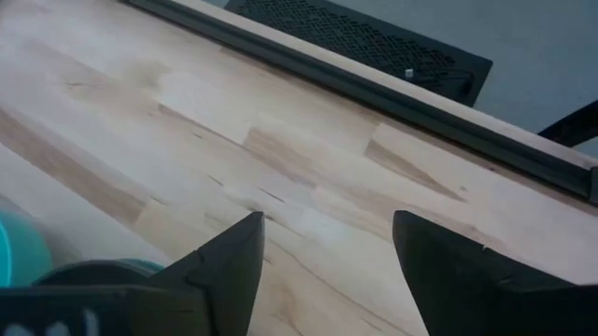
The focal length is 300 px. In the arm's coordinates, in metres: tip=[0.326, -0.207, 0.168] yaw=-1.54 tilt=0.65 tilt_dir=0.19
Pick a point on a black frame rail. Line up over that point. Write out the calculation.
Black frame rail: at (574, 178)
Where the gripper would land: (334, 243)
Error right in the picture ≈ 0.210 m
Error up in the picture ≈ 0.054 m
Picture right, in the arm's axes = (cos(yaw), sin(yaw)) = (cos(-1.54), sin(-1.54)) = (0.031, -1.000)
Picture up, in the arm's axes = (-sin(yaw), cos(yaw)) = (1.000, 0.031)
Move = error right · picture right + error up · picture up = 0.210 · (0.031, -1.000) + 0.054 · (1.000, 0.031) = (0.061, -0.208) m
New position = tip + move = (0.326, -0.207) + (0.061, -0.208) = (0.387, -0.415) m
Distance to move = √(0.061² + (-0.208)²) = 0.217 m
Already lined up (within 0.02 m)? 0.217 ≥ 0.02, so no
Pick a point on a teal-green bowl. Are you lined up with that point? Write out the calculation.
Teal-green bowl: at (25, 257)
Where the gripper would land: (334, 243)
Error right in the picture ≈ -0.255 m
Error up in the picture ≈ -0.013 m
Picture right, in the arm's axes = (cos(yaw), sin(yaw)) = (cos(-1.54), sin(-1.54)) = (0.031, -1.000)
Picture up, in the arm's axes = (-sin(yaw), cos(yaw)) = (1.000, 0.031)
Move = error right · picture right + error up · picture up = -0.255 · (0.031, -1.000) + (-0.013) · (1.000, 0.031) = (-0.021, 0.255) m
New position = tip + move = (0.326, -0.207) + (-0.021, 0.255) = (0.305, 0.048) m
Distance to move = √((-0.021)² + 0.255²) = 0.256 m
Lined up (within 0.02 m)? 0.256 ≥ 0.02, so no
